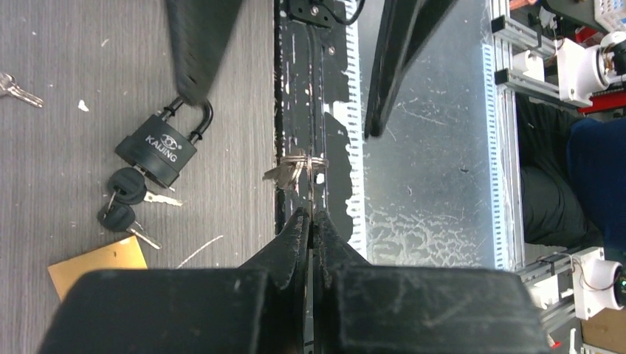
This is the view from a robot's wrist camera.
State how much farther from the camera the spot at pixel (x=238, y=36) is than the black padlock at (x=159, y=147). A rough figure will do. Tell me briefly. It's 0.08 m farther away.
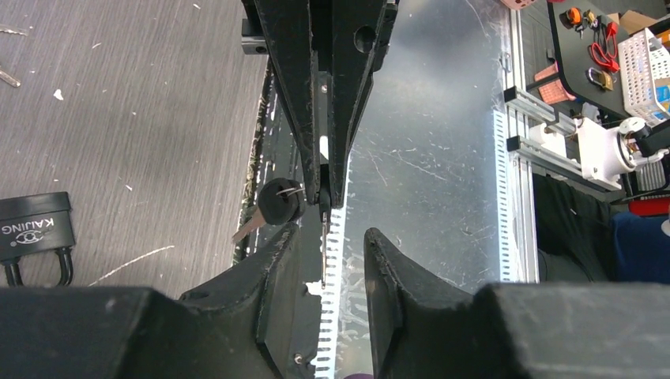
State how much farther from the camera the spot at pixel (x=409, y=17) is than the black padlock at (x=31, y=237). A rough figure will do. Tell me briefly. It's 0.34 m farther away.
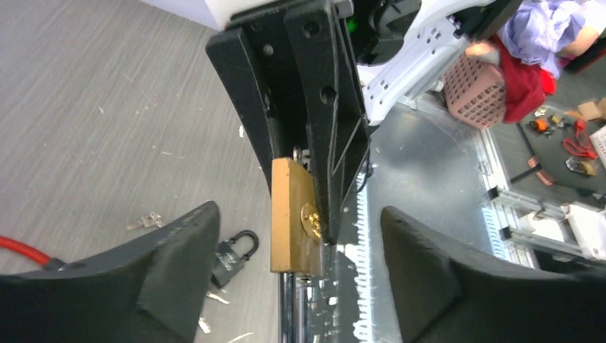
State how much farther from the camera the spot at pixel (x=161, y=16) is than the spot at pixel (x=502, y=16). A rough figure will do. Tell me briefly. It's 0.29 m farther away.
